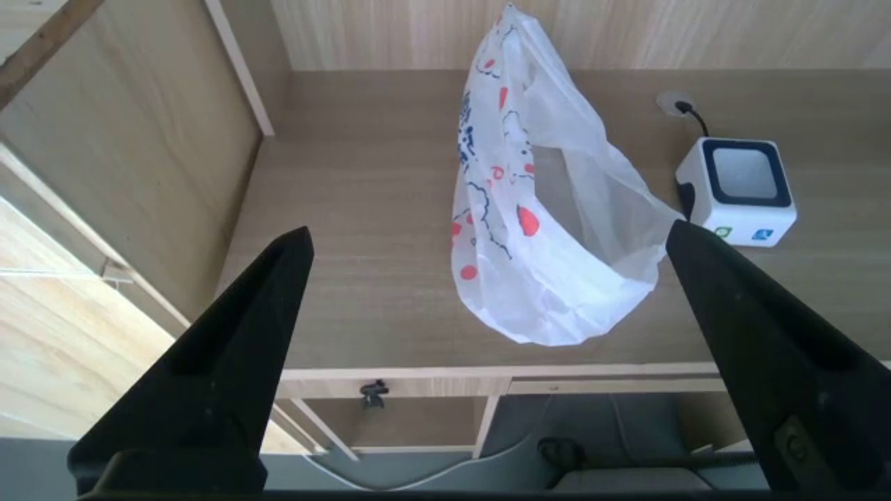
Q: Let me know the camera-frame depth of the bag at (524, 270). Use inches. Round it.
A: Around 17 inches.
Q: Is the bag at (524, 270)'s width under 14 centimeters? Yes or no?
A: No.
